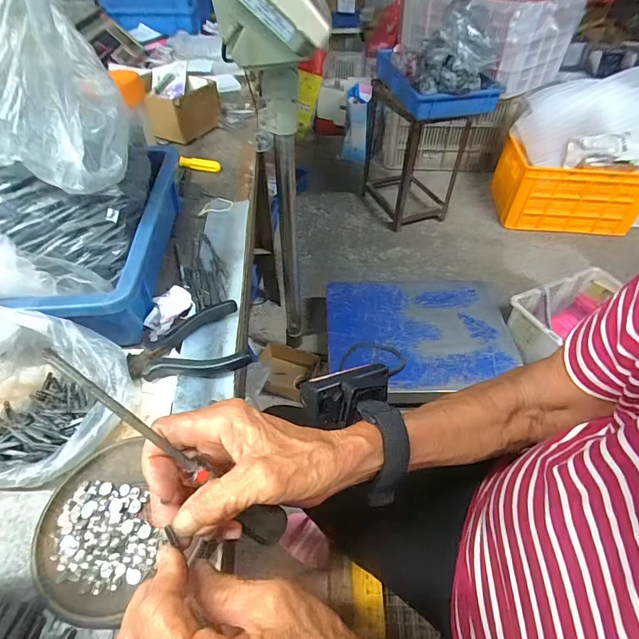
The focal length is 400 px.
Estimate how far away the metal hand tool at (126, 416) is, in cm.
20.2
